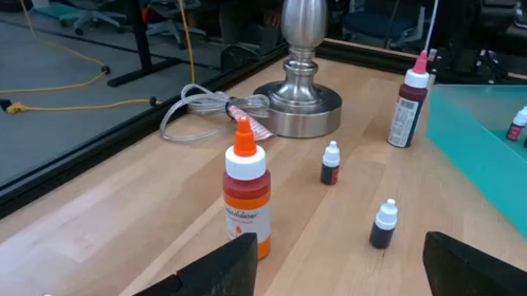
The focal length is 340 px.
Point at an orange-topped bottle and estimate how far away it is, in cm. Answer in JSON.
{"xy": [244, 176], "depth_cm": 23.3}
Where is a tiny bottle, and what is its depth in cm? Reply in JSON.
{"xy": [332, 152], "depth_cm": 35.8}
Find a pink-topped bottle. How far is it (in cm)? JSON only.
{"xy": [414, 87], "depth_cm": 40.6}
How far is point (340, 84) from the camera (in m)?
0.638
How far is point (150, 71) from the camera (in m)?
3.045
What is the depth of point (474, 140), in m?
0.390
